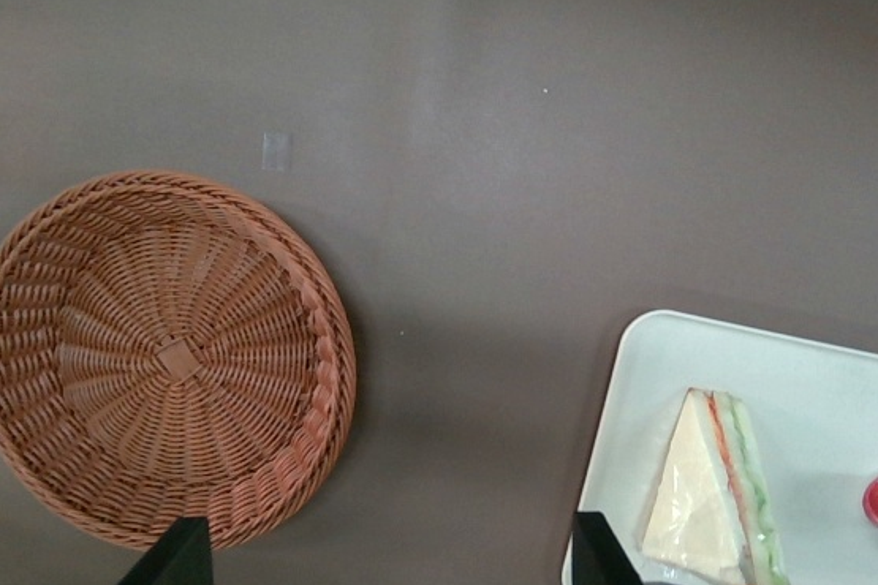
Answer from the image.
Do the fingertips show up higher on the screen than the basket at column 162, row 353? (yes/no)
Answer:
No
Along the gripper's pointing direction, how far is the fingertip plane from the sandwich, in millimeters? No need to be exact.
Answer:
286 millimeters
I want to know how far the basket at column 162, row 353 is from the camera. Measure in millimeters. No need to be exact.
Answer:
497 millimeters
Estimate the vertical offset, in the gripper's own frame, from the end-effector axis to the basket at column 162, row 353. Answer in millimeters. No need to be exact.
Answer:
47 millimeters down
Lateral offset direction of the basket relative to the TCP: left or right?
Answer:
Left
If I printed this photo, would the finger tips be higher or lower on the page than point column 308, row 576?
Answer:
Higher
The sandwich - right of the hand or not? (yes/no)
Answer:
Yes
